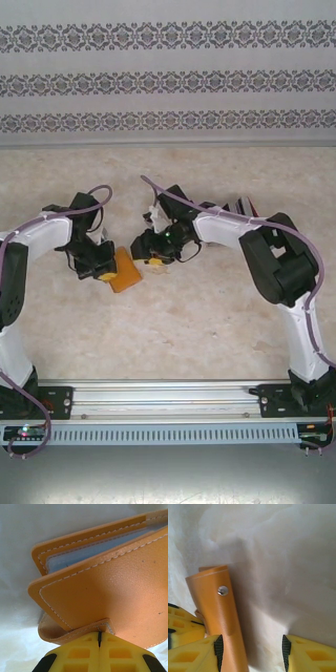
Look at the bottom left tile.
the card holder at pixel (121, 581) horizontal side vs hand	right
